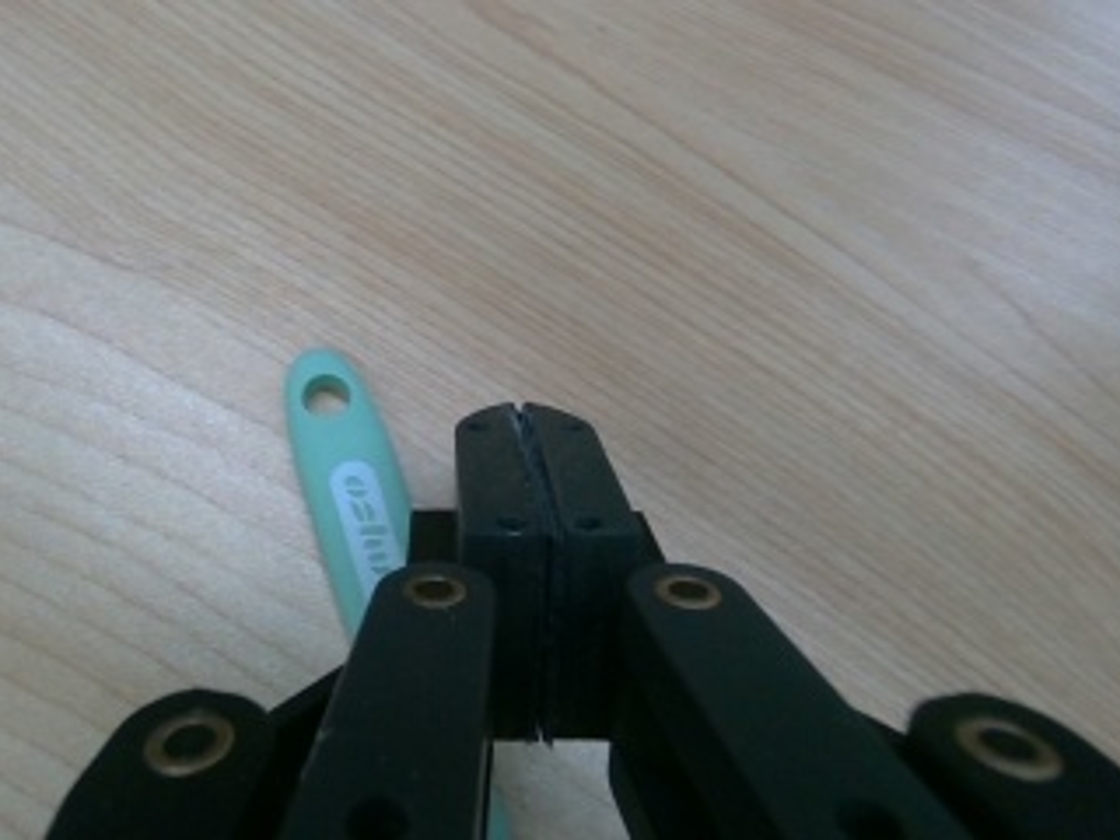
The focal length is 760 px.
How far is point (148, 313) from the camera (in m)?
0.130
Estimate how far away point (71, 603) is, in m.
0.112
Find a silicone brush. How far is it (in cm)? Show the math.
Position in the image: (355, 488)
Endpoints: (308, 500), (399, 472)
Span in the image = √((399 − 308)² + (500 − 472)²) = 95 px
Real span ≈ 1.5 cm
Distance = focal length × real span ÷ span in the image = 760 × 1.5 ÷ 95 = 12.0 cm
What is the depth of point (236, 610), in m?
0.114
